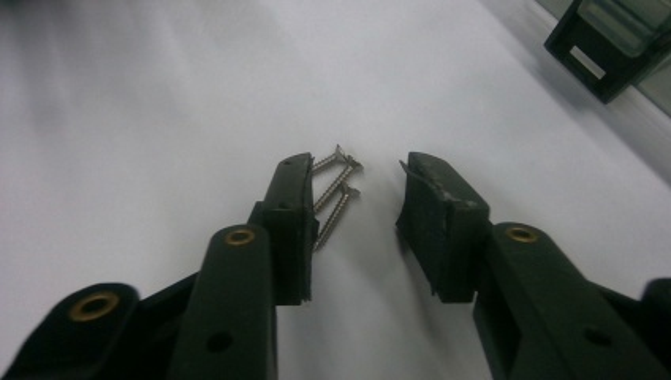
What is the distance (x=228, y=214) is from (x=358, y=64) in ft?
0.24

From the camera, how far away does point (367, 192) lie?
0.370 feet

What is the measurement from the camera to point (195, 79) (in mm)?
146

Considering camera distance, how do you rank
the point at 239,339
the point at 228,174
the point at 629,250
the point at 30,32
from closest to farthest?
the point at 239,339
the point at 629,250
the point at 228,174
the point at 30,32

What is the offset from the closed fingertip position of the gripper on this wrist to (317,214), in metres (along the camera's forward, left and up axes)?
(0.001, 0.015, -0.002)

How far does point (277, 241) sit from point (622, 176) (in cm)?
9.8

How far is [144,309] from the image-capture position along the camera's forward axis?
0.198ft

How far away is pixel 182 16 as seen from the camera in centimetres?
16.0

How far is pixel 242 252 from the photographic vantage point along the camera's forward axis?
0.07m

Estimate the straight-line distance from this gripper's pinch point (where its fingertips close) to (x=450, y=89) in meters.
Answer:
0.05

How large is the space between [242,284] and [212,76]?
11.2 cm

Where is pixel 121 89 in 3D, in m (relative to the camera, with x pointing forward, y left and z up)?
(0.154, 0.096, 0.045)

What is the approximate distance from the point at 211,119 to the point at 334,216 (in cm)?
6.6

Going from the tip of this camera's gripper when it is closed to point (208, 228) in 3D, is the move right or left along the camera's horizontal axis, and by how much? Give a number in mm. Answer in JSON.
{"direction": "left", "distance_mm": 54}

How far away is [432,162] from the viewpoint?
3.50 inches

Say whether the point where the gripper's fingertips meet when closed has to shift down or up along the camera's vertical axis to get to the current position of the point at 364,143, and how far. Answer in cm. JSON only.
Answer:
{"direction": "up", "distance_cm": 2.2}

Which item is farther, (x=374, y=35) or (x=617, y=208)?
(x=374, y=35)

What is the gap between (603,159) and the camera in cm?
10.0

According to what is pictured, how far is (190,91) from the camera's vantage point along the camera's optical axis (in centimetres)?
14.4

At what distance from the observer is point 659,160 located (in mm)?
97

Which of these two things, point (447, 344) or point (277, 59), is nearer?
point (447, 344)

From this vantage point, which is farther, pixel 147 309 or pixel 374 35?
pixel 374 35

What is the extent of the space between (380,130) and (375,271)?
4.8 cm

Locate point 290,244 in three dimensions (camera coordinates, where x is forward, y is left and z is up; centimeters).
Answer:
(7.4, 1.0, -1.2)

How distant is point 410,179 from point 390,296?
3.7cm

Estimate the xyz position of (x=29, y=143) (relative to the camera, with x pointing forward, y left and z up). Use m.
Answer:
(0.156, 0.140, 0.021)

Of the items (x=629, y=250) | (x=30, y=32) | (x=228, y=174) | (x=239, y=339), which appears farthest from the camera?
(x=30, y=32)
